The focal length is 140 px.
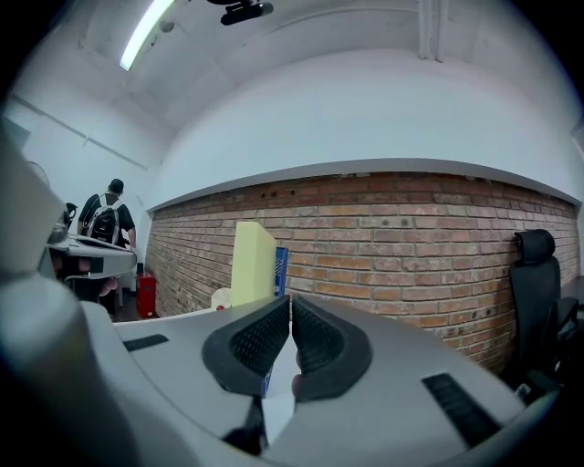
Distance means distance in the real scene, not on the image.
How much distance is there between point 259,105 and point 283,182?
29.57 inches

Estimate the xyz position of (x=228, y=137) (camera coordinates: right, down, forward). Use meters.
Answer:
(-0.491, -0.717, 0.893)

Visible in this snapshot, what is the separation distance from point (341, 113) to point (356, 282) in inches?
30.78

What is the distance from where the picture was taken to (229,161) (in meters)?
0.790

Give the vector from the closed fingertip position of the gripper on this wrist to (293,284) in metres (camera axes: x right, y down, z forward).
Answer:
(0.011, 0.194, 0.501)

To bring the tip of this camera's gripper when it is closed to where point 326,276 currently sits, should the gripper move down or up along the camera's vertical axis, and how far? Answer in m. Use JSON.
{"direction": "down", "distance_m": 0.145}

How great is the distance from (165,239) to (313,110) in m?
1.888

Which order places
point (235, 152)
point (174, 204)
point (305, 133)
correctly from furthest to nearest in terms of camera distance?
point (174, 204) → point (235, 152) → point (305, 133)

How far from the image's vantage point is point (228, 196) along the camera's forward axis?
921 mm

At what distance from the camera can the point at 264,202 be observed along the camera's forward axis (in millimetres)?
776

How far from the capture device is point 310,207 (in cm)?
65.8

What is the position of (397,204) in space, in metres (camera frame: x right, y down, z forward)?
(0.448, -0.109, 0.504)

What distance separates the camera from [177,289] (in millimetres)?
989

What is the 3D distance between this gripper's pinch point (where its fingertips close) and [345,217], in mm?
545

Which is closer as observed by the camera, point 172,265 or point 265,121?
point 265,121

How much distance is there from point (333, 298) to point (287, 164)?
24.31 inches

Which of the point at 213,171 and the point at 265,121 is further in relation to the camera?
the point at 213,171

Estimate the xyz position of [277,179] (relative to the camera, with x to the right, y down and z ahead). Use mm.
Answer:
(-76, -266, 693)

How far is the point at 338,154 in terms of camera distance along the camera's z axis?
504mm

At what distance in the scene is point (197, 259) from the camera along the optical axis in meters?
0.926

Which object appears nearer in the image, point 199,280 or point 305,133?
point 305,133

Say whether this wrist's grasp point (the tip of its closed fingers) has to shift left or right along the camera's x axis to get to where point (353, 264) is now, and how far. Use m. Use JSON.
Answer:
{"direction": "right", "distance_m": 0.257}

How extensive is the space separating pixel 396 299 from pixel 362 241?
0.899ft

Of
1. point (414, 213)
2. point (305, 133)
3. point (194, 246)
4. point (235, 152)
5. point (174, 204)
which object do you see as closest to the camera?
point (414, 213)

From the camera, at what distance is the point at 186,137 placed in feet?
4.935

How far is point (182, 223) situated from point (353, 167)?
1.480 metres

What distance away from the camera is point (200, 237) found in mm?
965
